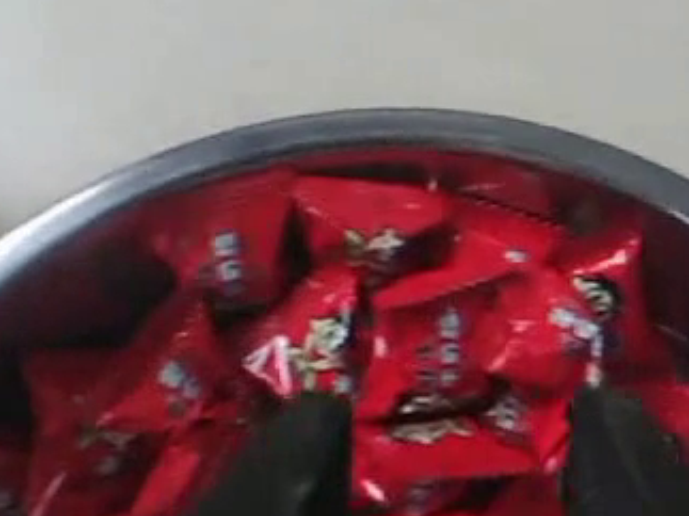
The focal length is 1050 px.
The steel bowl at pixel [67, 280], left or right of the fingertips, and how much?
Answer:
Left 7.3 cm
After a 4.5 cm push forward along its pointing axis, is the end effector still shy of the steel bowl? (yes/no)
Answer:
Yes
